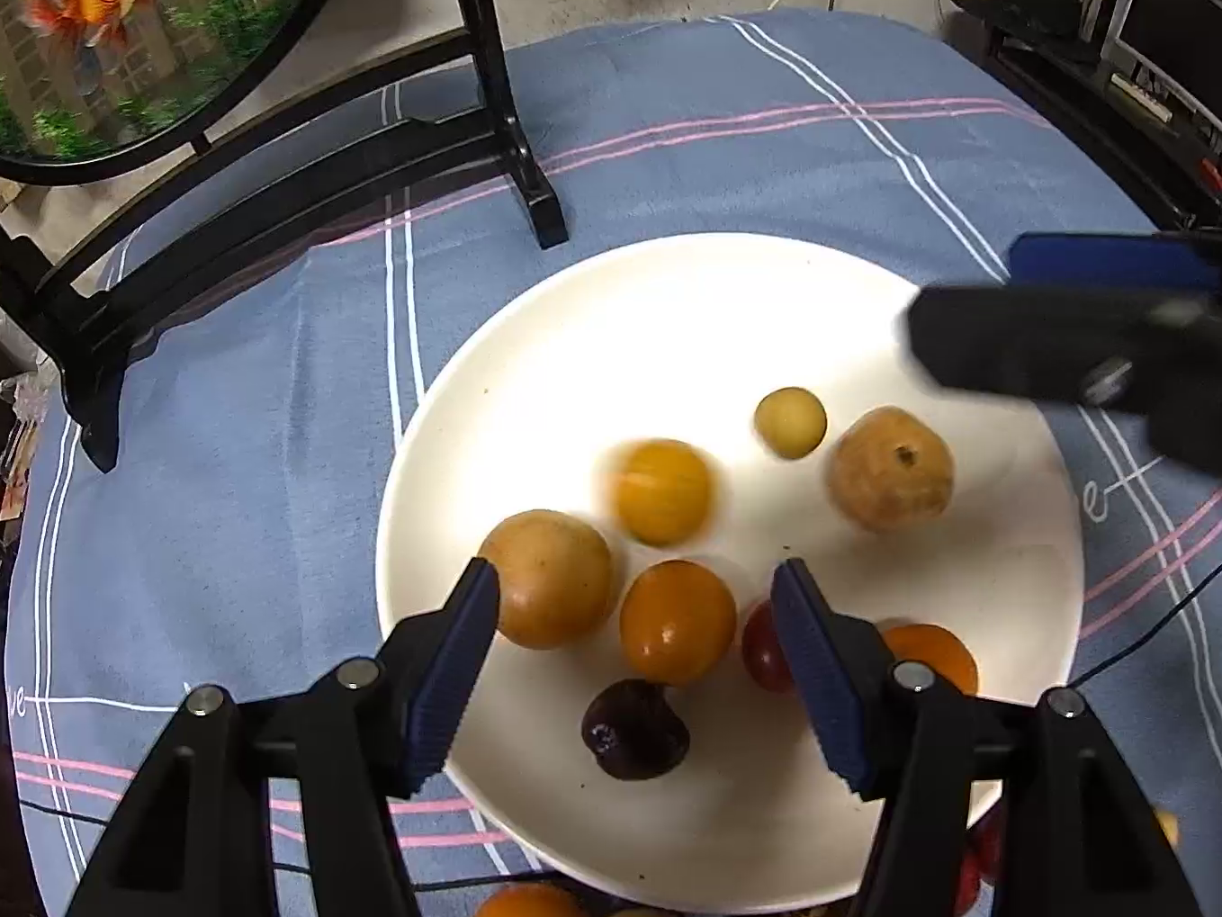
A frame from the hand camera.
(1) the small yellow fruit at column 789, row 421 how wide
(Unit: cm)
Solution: 2.6 cm
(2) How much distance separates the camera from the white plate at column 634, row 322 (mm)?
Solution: 230 mm
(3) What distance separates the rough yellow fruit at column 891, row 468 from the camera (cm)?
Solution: 17.3 cm
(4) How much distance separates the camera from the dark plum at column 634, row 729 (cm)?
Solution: 14.1 cm
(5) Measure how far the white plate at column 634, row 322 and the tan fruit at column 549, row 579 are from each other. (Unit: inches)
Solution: 4.6 in
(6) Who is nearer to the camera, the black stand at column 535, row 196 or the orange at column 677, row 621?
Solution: The orange
